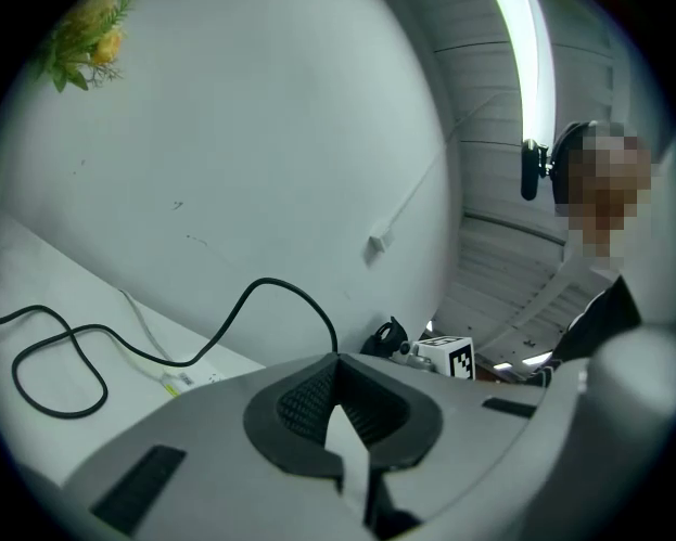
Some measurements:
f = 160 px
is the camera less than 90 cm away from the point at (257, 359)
yes

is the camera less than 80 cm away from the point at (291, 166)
yes

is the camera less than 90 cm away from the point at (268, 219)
yes

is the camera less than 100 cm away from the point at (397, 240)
yes

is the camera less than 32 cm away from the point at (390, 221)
no

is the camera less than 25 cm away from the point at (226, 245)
no

